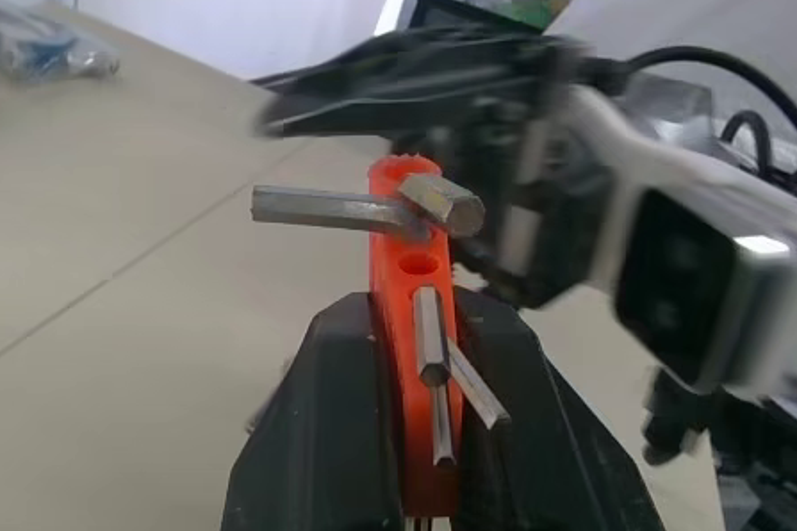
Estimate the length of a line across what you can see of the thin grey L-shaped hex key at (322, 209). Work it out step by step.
Physical size ~ 2.2 cm
Opposite edges: (252, 202), (424, 220)
Size in pixels = sqrt((424 - 252)**2 + (220 - 202)**2) = 173 px
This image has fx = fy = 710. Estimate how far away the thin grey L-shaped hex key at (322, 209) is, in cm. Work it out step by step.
Depth = focal length * physical size / size in pixels = 710 * 2.2 / 173 = 9.0 cm
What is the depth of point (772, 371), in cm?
15.6
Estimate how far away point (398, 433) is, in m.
0.07
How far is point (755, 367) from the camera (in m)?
0.16
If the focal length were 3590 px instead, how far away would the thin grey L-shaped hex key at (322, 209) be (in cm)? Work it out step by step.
Depth = focal length * physical size / size in pixels = 3590 * 2.2 / 173 = 45.7 cm
